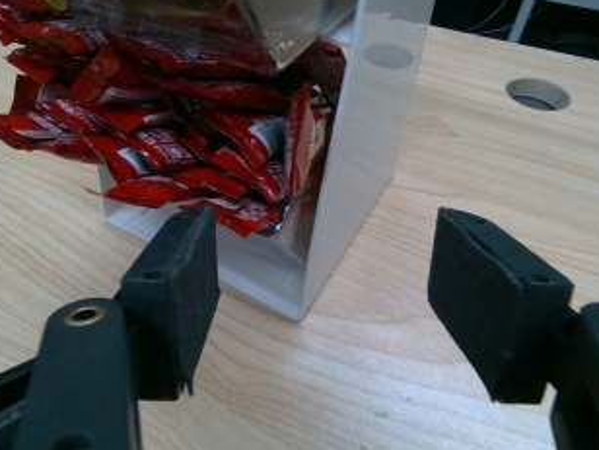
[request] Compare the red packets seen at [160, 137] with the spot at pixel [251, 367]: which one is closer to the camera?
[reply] the red packets seen at [160, 137]
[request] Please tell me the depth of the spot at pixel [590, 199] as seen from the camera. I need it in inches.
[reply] ~10.6 inches
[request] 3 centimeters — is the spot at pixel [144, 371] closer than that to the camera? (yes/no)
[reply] no
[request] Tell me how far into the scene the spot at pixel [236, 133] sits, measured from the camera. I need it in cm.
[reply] ~13.8 centimeters
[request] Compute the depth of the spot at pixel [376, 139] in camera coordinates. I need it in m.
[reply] ~0.201 meters
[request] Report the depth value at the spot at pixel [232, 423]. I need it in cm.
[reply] ~17.9 centimeters
